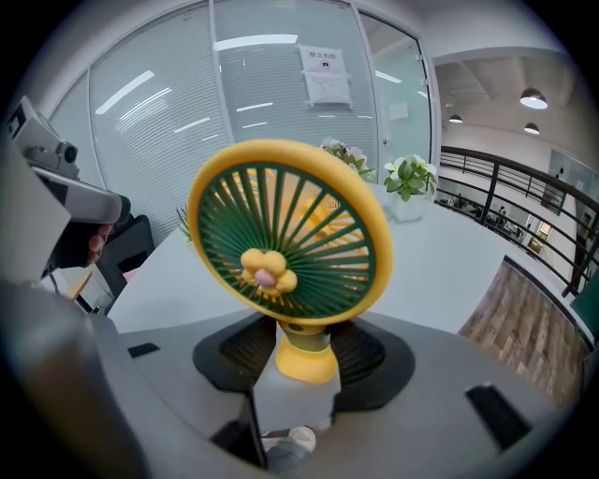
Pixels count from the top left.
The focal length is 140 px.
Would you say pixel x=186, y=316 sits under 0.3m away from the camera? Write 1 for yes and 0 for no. 1
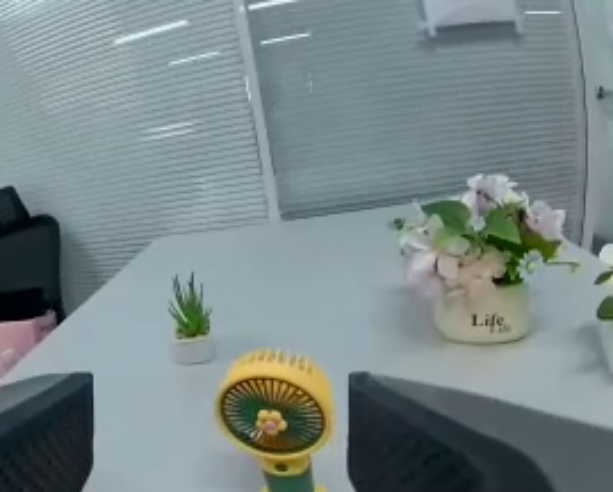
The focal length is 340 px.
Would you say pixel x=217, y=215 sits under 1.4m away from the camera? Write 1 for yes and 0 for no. 1
